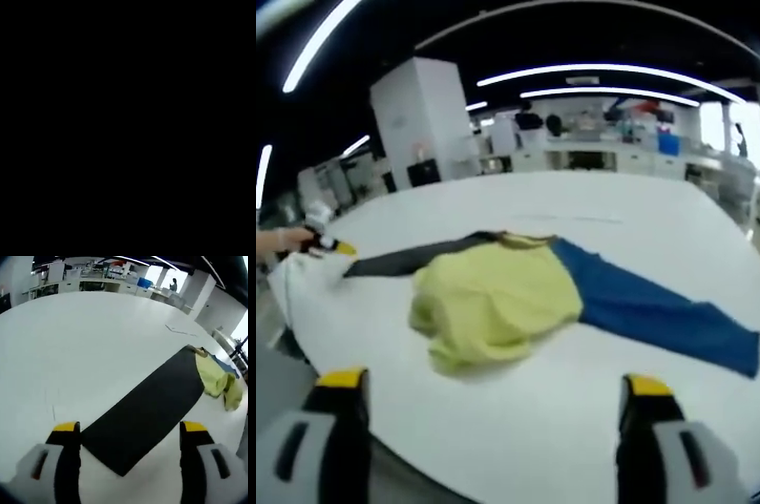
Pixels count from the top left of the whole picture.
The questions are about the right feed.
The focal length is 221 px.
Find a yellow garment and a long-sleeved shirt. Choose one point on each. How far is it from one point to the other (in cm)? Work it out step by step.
Yellow garment: at (492, 299), depth ≈ 27.5 cm
Long-sleeved shirt: at (403, 260), depth ≈ 51.1 cm
Offset across the image ≈ 22.7 cm
Depth offset = 51.1 − 27.5 = 23.6 cm
Total distance = √(offset across the image² + depth offset²) = √(22.7² + 23.6²) = 32.7 cm
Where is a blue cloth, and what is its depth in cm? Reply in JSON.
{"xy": [660, 310], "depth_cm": 23.7}
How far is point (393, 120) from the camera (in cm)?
234.4
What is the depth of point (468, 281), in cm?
29.1
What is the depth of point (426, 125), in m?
2.275
